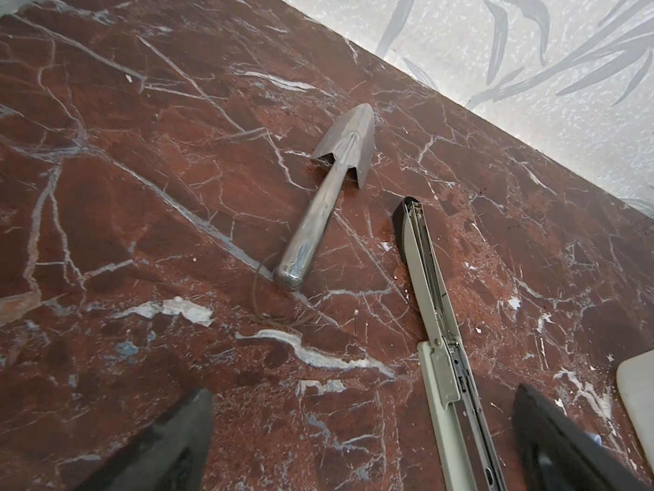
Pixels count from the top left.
From the viewpoint of this photo, the trowel at pixel column 345, row 147 is 33.3 cm away.
Lining my fingers up with the trowel at pixel column 345, row 147 takes a sideways move of 1.3 cm left.
